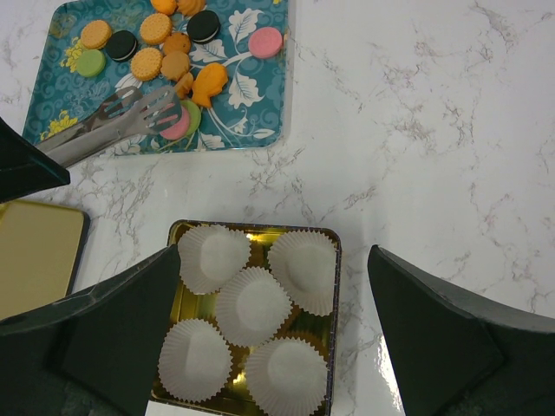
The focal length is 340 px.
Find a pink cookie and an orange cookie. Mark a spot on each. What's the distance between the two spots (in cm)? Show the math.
Pink cookie: pixel (266, 41), depth ≈ 42.6 cm
Orange cookie: pixel (147, 61), depth ≈ 45.4 cm
Offset in the image plane ≈ 16.1 cm
Depth offset = 45.4 − 42.6 = 2.8 cm
Distance = √(offset in the image plane² + depth offset²) = √(16.1² + 2.8²) = 16.3 cm
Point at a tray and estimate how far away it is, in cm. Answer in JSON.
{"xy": [234, 400], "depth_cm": 30.6}
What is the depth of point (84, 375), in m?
0.08
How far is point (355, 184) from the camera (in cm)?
36.6
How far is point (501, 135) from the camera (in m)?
0.34
